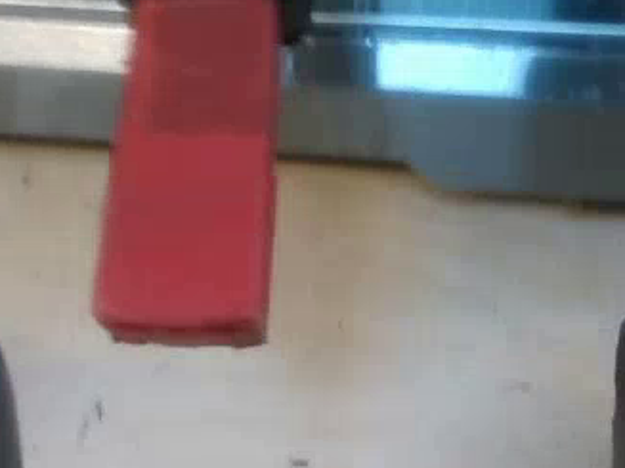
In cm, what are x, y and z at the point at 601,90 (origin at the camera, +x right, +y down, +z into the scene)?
(6.3, -3.2, 25.7)

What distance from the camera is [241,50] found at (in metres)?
0.15

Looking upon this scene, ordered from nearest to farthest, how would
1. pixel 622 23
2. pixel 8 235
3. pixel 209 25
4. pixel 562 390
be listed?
pixel 209 25
pixel 622 23
pixel 562 390
pixel 8 235

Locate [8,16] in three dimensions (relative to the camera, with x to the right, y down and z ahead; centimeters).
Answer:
(-7.1, -5.1, 27.4)

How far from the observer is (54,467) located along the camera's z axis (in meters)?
0.29

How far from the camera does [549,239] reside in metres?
0.30

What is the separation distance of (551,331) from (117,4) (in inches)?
5.22

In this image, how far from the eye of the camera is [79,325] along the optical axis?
0.30 metres

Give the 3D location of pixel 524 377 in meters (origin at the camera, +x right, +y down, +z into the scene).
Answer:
(0.052, 0.035, 0.288)

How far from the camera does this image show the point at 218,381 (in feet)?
0.96

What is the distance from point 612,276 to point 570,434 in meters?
0.04

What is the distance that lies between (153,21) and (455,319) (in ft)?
0.52

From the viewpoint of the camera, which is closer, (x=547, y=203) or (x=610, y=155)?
(x=610, y=155)

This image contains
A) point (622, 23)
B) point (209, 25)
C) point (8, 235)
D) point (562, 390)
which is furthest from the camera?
point (8, 235)

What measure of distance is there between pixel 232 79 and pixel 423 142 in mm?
129

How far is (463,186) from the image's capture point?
11.39 inches

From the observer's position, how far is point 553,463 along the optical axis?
28.0 centimetres

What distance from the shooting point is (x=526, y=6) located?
10.39 inches

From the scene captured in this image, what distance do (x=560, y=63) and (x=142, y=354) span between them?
4.96 inches

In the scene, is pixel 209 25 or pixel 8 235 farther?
pixel 8 235

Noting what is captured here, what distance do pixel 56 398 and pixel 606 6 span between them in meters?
0.16

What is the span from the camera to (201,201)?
146 mm

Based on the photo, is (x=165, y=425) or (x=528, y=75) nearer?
(x=528, y=75)
